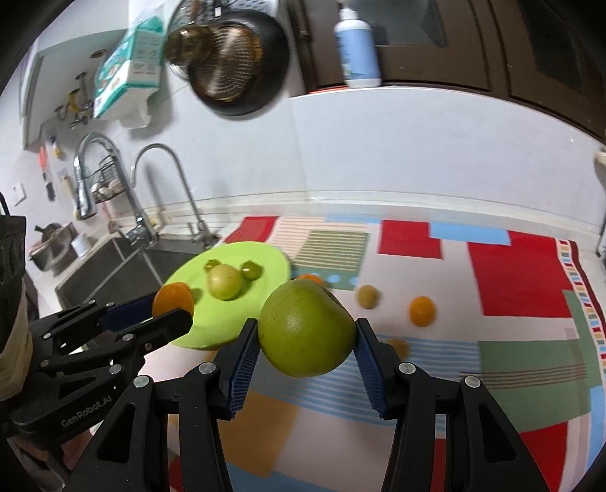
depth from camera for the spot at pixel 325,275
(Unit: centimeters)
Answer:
33.0 cm or so.
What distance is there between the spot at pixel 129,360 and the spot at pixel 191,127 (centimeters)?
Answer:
My estimate is 52.7 cm.
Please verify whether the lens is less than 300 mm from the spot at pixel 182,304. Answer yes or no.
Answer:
yes
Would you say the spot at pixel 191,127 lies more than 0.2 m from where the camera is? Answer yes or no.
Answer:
yes
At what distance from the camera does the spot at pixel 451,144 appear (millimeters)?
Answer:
About 289 mm.
